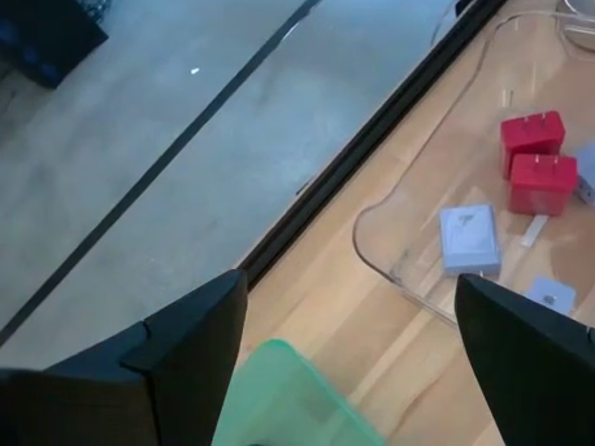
With the gripper as reference, the red block at pixel (544, 173) sits to the right.
Along the tool axis, the blue block at pixel (472, 256) sits beyond the tool tip by 0.220 metres.
Only counting the approach direction, the red block at pixel (544, 173) is forward of the fingertip plane by 0.227 metres.
